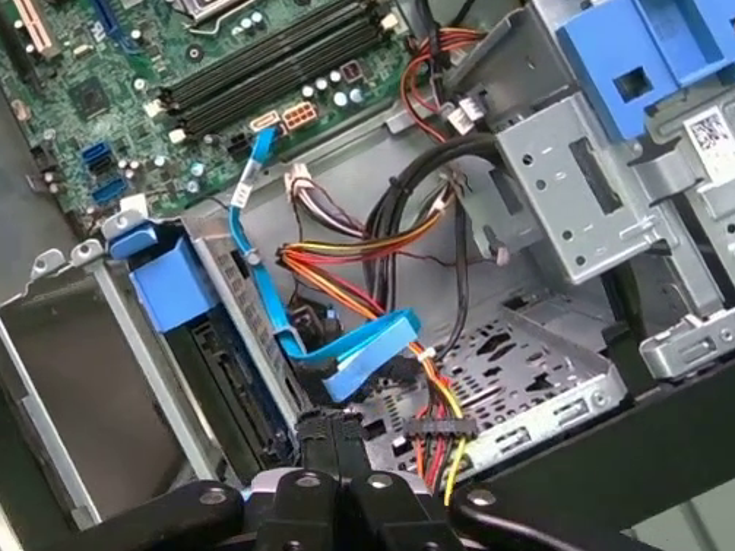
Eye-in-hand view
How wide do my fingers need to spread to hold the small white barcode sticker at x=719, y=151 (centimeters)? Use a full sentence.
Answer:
From the image, the width of the small white barcode sticker at x=719, y=151 is estimated at 1.3 cm.
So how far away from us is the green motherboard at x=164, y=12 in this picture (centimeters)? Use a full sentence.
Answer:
Relative to the camera, the green motherboard at x=164, y=12 sits at a depth of 36.1 cm.
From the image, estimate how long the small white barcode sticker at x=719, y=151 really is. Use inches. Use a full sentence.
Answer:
A ruler laid along the small white barcode sticker at x=719, y=151 would read about 1.0 in.
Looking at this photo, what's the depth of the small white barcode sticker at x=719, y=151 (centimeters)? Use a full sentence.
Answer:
From the viewpoint of this photo, the small white barcode sticker at x=719, y=151 is 20.1 cm away.
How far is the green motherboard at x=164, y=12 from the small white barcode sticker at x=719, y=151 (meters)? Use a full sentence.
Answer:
A string stretched from the green motherboard at x=164, y=12 to the small white barcode sticker at x=719, y=151 would measure 0.300 m.
